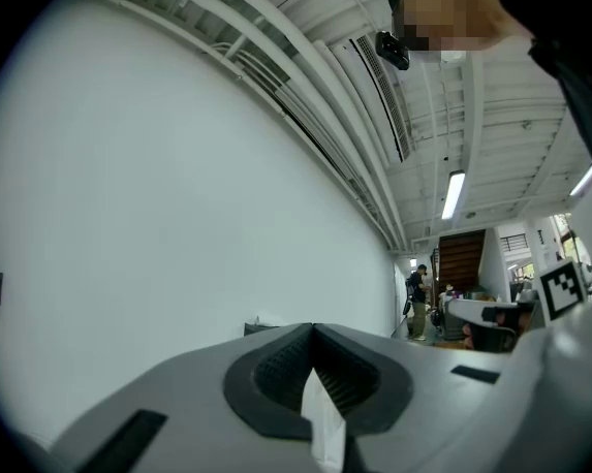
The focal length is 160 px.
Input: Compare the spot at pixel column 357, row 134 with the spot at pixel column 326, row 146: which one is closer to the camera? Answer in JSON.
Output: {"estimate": "spot at pixel column 357, row 134"}
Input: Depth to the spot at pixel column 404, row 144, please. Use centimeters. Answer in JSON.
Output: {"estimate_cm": 124.4}
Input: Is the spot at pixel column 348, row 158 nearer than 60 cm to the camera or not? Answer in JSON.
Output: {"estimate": false}
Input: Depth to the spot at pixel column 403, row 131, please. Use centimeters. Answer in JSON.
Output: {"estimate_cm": 114.7}
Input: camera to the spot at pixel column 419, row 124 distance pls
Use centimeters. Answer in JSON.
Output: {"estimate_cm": 115.1}
